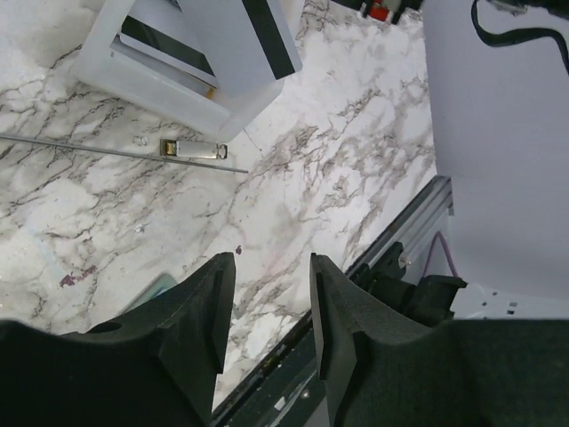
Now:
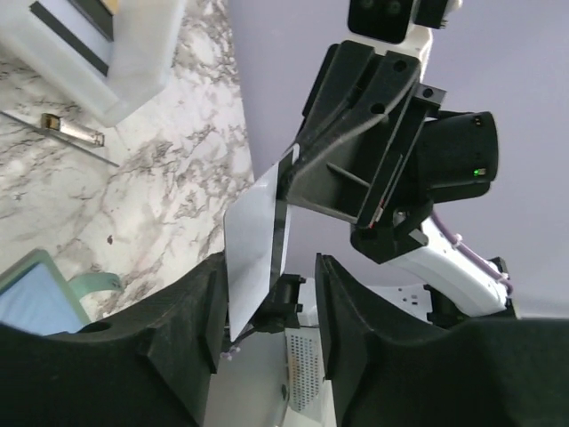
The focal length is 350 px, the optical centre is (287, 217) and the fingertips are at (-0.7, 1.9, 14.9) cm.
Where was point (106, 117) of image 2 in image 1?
[220, 134]
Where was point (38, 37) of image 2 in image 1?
[128, 76]
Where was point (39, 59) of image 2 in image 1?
[137, 95]
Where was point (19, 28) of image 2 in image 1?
[108, 71]
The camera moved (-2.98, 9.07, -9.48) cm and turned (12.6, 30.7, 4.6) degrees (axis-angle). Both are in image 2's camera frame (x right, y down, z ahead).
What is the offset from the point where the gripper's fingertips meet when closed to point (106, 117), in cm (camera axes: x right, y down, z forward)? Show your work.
Match in image 1: (220, 134)
Lens distortion: small
Without the rotation = (220, 134) rotated by (-12.6, -30.7, -4.6) degrees = (-23, 218)
Parallax in x = -23 − 106 = -129 px
Pixels from centre = -23 − 287 = -310 px
Depth = (focal length × move right − pixels from centre × move ahead) ÷ parallax = (350 × (-2.98) − (-310) × (-9.48)) ÷ (-129) = (-1043 − 2938.8) ÷ (-129) = -3981.8 ÷ (-129) = 30.9 cm
Right of the camera ≈ -16.2 cm
Down from the camera ≈ -8.9 cm
From the fingertips = (right, down, depth) − fingertips = (-16.2, -8.9, 30.9) − (-0.7, 1.9, 14.9) = (-15.5, -10.8, 16.0) cm
Between the fingers? no
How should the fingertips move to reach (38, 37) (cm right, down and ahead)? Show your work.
Match in image 1: (128, 76)
Lens distortion: small
Without the rotation = (128, 76) rotated by (-12.6, -30.7, -4.6) degrees = (-198, 137)
Parallax in x = -198 − 38 = -236 px
Pixels from centre = -198 − 287 = -485 px
Depth = (focal length × move right − pixels from centre × move ahead) ÷ parallax = (350 × (-2.98) − (-485) × (-9.48)) ÷ (-236) = (-1043 − 4597.8) ÷ (-236) = -5640.8 ÷ (-236) = 23.9 cm
Right of the camera ≈ -17.3 cm
Down from the camera ≈ -12.5 cm
From the fingertips = (right, down, depth) − fingertips = (-17.3, -12.5, 23.9) − (-0.7, 1.9, 14.9) = (-16.6, -14.4, 9.0) cm
Between the fingers? no
